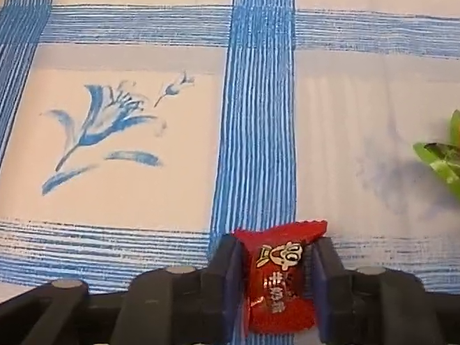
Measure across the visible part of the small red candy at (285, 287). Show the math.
Physical size: about 3.3 cm
Endpoints: (280, 225), (290, 334)
Size in pixels = sqrt((290 - 280)^2 + (334 - 225)^2) = 109 px
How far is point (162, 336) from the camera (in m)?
0.075
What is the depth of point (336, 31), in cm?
22.6
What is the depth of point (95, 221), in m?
0.173
